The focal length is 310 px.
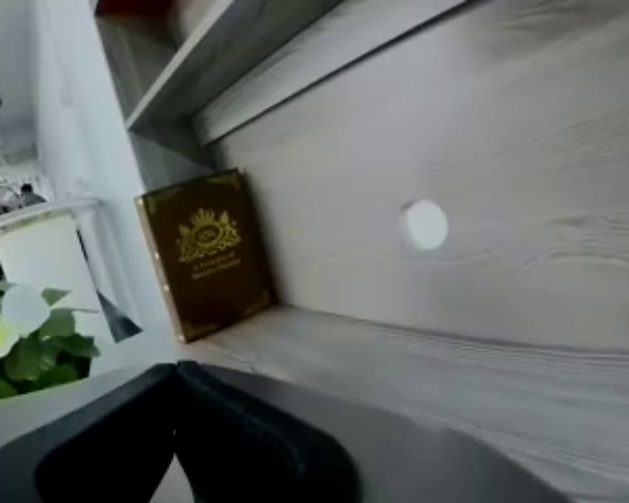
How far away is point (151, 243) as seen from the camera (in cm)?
37.7

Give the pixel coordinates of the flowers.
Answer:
[19,339]

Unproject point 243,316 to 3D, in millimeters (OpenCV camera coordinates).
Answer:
(-100, 97, 465)

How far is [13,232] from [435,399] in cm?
107.3

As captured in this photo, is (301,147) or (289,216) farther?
(289,216)

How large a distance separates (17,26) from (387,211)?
3070 millimetres

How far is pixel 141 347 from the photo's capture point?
420 mm

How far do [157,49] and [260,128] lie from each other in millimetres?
242

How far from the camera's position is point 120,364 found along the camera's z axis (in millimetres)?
375

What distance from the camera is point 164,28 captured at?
1.367ft

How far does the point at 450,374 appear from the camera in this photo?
0.281 m

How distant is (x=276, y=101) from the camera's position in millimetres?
350

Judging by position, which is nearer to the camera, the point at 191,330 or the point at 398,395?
the point at 398,395

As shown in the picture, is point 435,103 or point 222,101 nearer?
point 435,103

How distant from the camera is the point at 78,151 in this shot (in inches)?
48.09

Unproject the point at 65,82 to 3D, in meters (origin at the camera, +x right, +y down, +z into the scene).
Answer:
(-1.114, -0.823, 1.043)

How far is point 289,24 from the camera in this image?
0.259m

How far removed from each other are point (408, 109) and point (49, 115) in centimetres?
248.4
